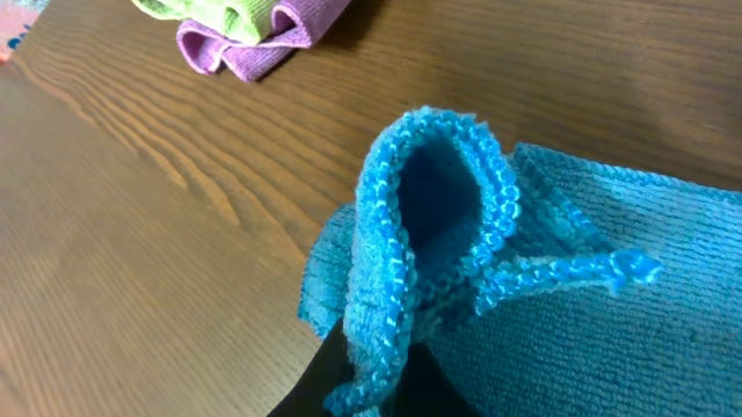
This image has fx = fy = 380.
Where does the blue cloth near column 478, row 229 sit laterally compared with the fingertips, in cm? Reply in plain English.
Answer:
Measured sideways from the fingers, the position of the blue cloth near column 478, row 229 is 2.6 centimeters right.
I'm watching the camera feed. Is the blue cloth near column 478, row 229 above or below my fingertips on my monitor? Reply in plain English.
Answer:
In the picture, the blue cloth near column 478, row 229 is above the fingertips.
